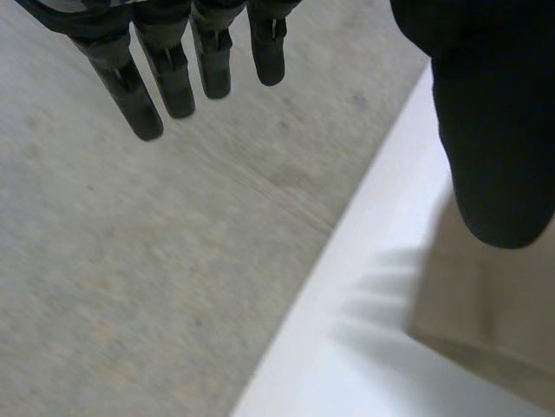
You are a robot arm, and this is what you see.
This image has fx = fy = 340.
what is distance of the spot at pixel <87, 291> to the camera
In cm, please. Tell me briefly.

42.9 centimeters.

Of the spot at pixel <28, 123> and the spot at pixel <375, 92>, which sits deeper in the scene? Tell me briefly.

The spot at pixel <375, 92> is further away.

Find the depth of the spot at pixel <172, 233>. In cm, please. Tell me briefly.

Approximately 46.3 centimeters.

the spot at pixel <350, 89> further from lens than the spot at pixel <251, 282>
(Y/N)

Y.

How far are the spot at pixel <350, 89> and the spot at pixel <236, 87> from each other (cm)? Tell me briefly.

Just about 18.9 centimeters.

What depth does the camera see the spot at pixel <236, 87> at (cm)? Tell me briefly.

Roughly 52.0 centimeters.

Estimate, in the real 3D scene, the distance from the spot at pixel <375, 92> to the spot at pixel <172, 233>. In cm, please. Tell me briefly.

Around 40.0 centimeters.

